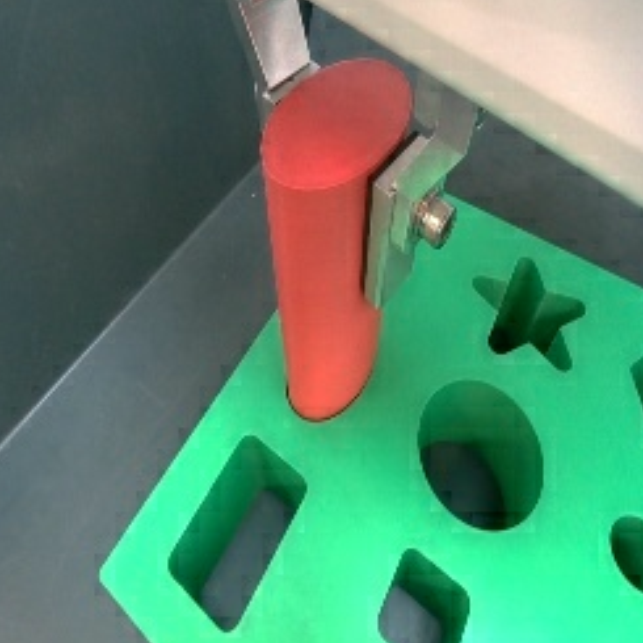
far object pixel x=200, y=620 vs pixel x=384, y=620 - pixel x=384, y=620
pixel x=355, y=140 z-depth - 109 millimeters
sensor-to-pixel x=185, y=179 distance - 312 millimeters
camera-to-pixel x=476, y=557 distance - 157 millimeters
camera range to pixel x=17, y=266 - 233 millimeters
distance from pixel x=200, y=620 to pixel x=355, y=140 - 137 millimeters
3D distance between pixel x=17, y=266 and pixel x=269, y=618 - 207 millimeters
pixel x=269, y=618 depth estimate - 150 millimeters
